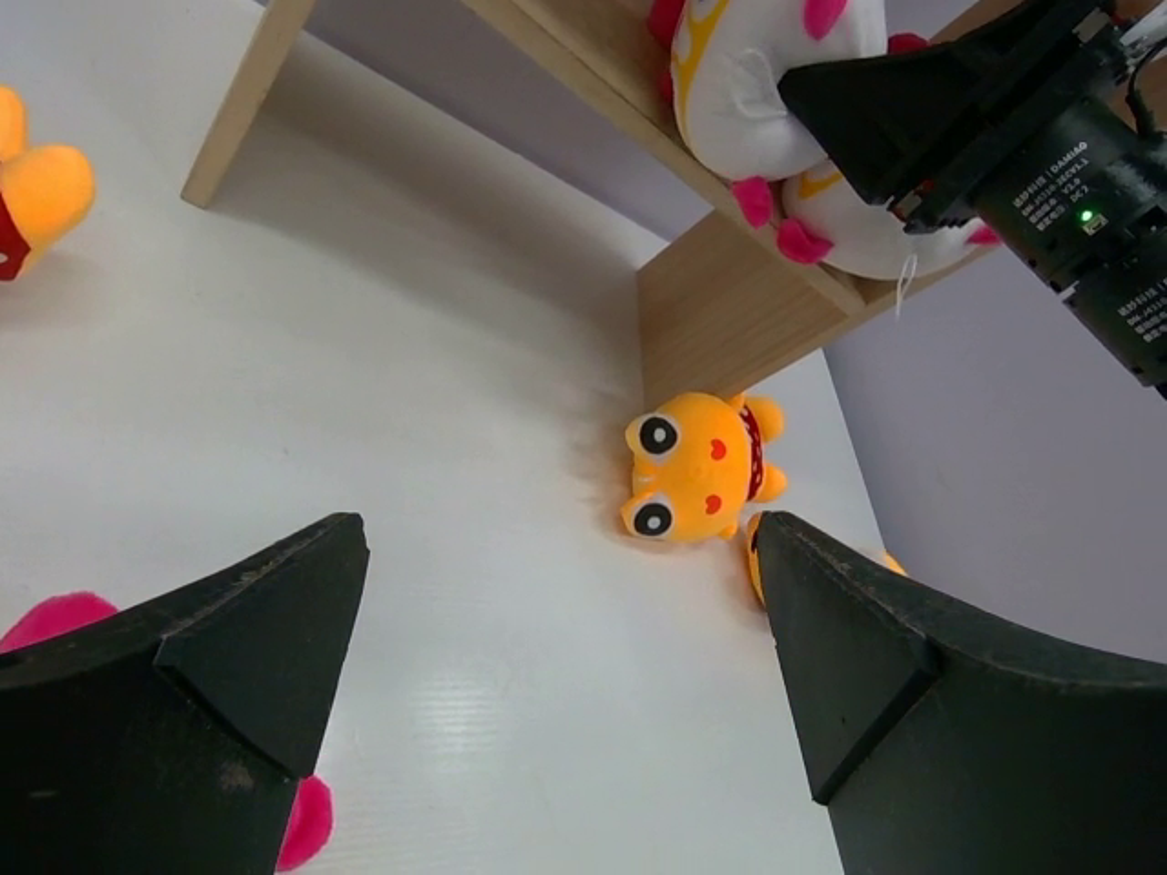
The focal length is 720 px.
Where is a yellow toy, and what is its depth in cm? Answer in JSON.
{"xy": [699, 465], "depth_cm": 51.9}
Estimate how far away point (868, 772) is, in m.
0.092
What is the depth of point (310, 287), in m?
0.446
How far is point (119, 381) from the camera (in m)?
0.345
